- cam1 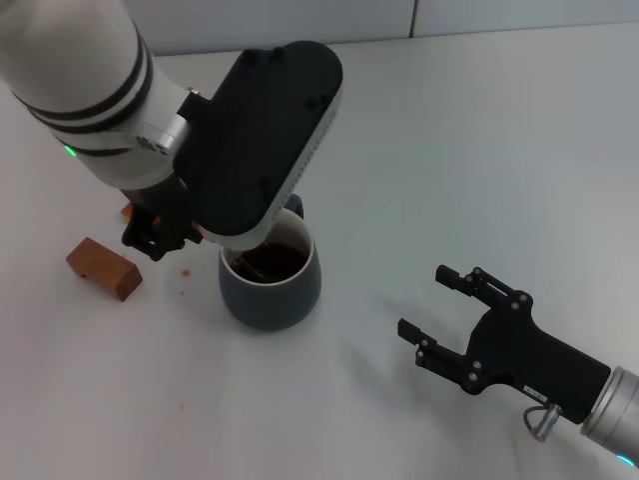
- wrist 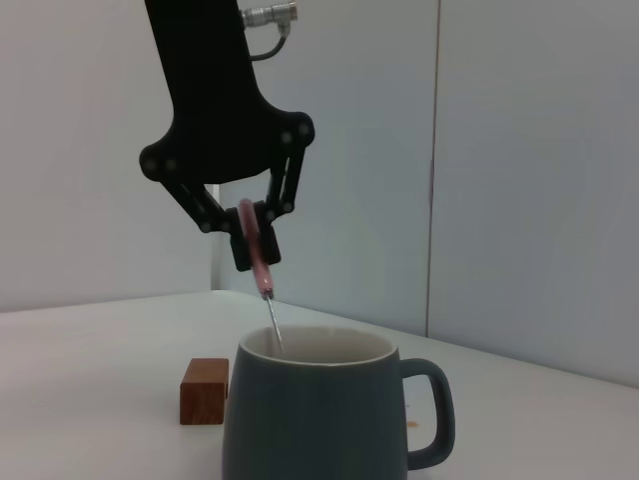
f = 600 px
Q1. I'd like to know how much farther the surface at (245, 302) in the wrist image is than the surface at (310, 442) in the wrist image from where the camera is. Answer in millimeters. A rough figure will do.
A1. 637

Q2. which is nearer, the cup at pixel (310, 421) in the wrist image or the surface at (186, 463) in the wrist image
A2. cup at pixel (310, 421) in the wrist image

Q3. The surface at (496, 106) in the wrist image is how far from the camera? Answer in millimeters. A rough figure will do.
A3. 648

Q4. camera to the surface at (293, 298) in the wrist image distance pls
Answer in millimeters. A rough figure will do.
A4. 882

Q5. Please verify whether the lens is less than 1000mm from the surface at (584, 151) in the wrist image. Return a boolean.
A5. true

